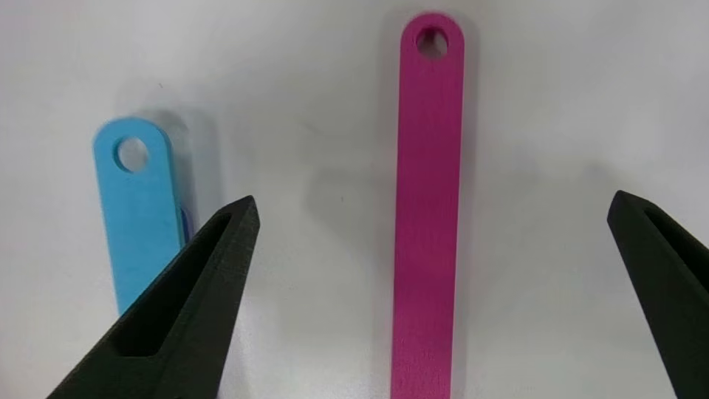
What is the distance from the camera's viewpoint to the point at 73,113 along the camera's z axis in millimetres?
150

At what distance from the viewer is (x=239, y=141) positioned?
0.147m

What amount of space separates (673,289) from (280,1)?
0.126 m

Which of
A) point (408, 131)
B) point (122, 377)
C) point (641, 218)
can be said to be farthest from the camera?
point (408, 131)

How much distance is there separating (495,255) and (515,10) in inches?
2.83

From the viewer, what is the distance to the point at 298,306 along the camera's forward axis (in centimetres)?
14.7

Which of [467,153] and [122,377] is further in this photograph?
[467,153]

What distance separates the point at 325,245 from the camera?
0.146 metres

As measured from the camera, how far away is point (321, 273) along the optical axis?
146mm

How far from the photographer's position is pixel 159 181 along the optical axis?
0.455 ft

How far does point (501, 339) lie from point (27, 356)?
0.482 feet

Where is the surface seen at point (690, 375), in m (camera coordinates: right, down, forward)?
(0.065, 0.034, 0.085)

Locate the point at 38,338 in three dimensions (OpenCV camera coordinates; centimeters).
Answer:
(-9.7, 4.3, 15.4)

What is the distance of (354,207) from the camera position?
0.145 meters

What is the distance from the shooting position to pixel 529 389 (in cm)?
14.2

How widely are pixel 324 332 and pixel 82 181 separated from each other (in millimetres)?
85

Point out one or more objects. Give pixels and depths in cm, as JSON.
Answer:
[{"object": "pink strip", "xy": [427, 232], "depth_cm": 13.6}]

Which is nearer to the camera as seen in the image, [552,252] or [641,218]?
[641,218]
